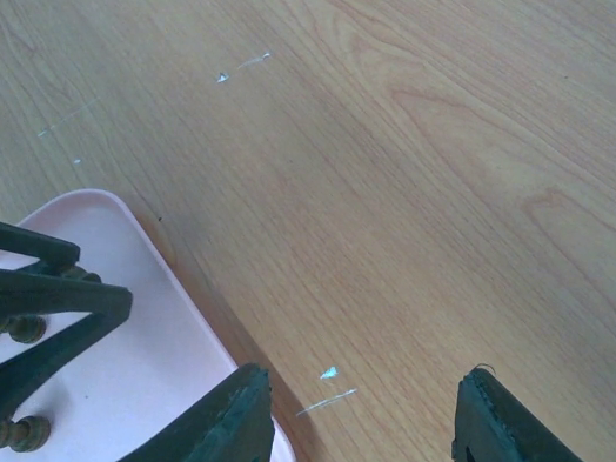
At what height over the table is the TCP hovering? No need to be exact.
Around 12 centimetres.

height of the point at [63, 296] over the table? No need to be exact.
Around 7 centimetres.

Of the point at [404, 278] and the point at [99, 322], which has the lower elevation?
The point at [404, 278].

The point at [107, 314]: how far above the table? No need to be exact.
Around 5 centimetres.

